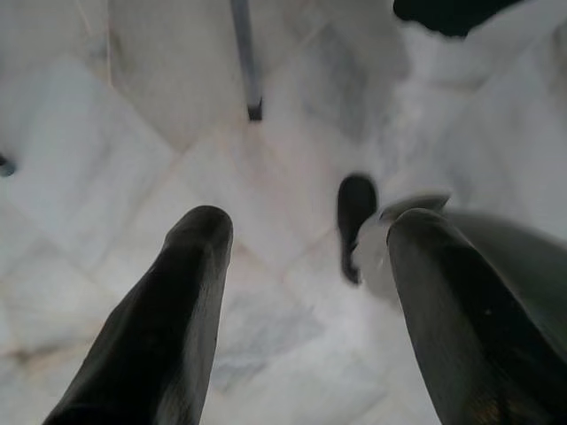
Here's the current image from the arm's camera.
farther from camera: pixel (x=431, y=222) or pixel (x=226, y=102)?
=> Pixel (x=226, y=102)
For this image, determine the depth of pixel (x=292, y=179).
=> 23.8 inches
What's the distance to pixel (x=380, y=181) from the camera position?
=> 23.9 inches
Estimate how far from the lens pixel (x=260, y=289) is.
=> 24.8 inches
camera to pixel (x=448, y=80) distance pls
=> 22.8 inches
